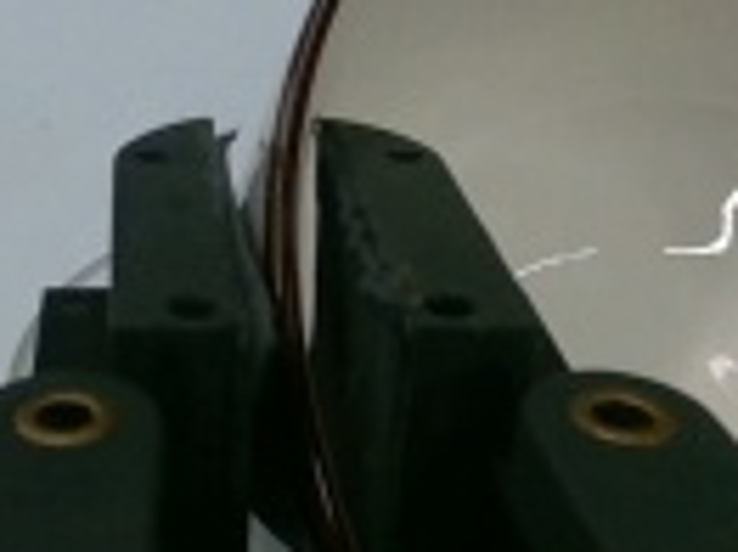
Is the point at x=104, y=199 more distant from the camera than 20cm? Write 1 for yes and 0 for no.
1
Depth-wise, the point at x=583, y=14 or the point at x=447, y=346: which comes first?
the point at x=447, y=346
Give me the range from the camera to the point at x=267, y=81.
approximately 39.6cm
Taking depth into account, what's the distance between the point at x=267, y=81 and the point at x=481, y=374?
approximately 33.4cm
distance from camera to the point at x=678, y=352?
approximately 15.7cm
